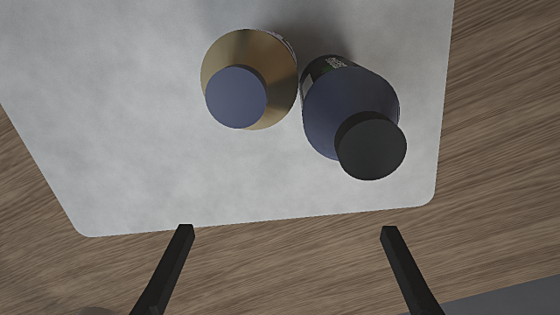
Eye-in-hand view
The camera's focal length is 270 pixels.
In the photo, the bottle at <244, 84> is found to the left of the gripper.
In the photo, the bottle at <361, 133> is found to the right of the gripper.
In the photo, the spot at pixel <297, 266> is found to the right of the gripper.
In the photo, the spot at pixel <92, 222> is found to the left of the gripper.
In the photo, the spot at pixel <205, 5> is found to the left of the gripper.
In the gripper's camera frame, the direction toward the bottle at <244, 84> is up.
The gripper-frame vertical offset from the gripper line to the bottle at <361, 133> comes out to 5.0 cm up.
